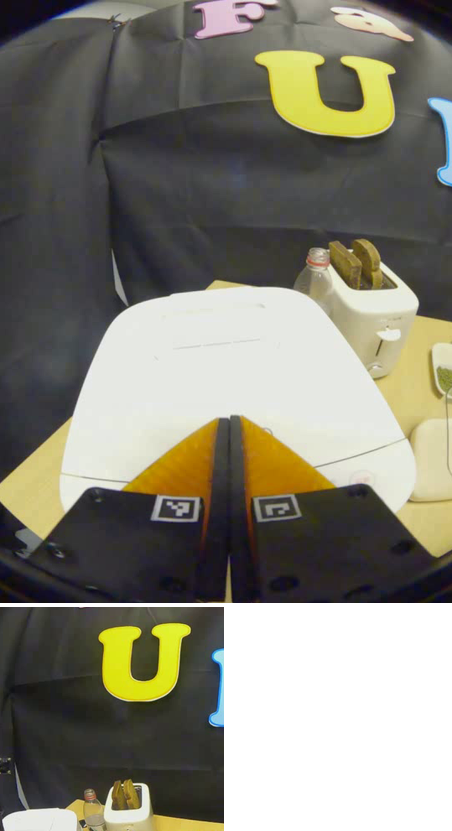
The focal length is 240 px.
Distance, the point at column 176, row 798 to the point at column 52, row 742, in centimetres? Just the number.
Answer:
60.2
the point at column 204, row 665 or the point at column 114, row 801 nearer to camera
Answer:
point at column 114, row 801
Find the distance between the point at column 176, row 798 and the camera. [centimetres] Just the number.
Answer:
80.8
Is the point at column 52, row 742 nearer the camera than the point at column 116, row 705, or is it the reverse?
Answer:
point at column 116, row 705
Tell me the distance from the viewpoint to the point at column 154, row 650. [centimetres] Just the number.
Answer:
81.3
